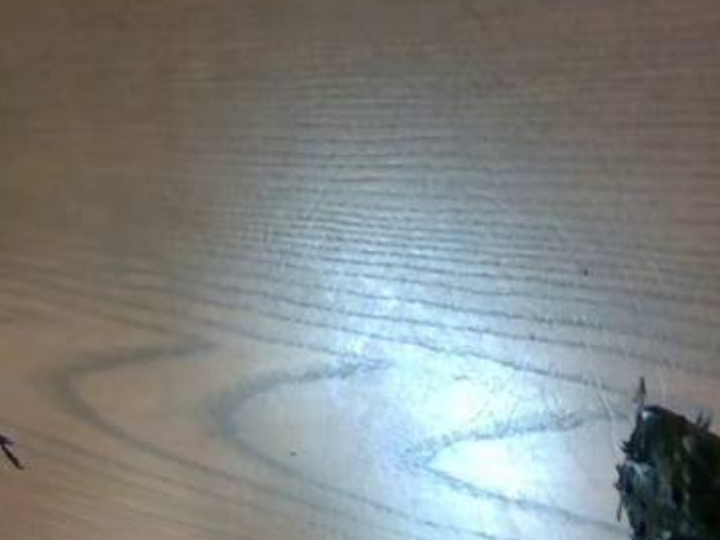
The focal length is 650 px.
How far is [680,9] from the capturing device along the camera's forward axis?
21.0 cm

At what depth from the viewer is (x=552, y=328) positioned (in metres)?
0.26

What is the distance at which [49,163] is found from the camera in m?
0.29

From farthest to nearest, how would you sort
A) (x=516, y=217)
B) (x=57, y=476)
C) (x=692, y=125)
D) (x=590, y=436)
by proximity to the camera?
(x=57, y=476) → (x=590, y=436) → (x=516, y=217) → (x=692, y=125)

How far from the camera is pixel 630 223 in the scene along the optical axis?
238 mm

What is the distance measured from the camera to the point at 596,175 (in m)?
0.23

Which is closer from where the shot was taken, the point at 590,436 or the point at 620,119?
the point at 620,119

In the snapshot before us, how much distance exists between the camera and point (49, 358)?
33.3 centimetres

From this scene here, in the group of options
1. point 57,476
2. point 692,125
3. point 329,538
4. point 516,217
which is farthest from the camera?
point 57,476

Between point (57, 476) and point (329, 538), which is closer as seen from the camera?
point (329, 538)

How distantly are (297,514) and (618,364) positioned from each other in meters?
0.17

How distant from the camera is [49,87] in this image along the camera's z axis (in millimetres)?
274

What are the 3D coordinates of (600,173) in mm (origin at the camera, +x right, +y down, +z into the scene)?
(82, -34, 234)

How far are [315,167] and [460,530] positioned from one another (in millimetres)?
176

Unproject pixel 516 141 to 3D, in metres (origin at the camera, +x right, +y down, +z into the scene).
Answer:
(0.055, -0.046, 0.236)

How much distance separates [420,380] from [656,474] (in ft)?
0.62

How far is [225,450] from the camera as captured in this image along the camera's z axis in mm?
324

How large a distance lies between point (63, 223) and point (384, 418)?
0.18 meters

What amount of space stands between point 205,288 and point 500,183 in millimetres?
136

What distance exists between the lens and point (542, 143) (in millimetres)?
235

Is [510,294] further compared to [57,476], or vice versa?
[57,476]

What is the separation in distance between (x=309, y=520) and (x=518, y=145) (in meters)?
0.21

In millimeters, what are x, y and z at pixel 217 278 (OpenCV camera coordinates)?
(-64, 4, 288)
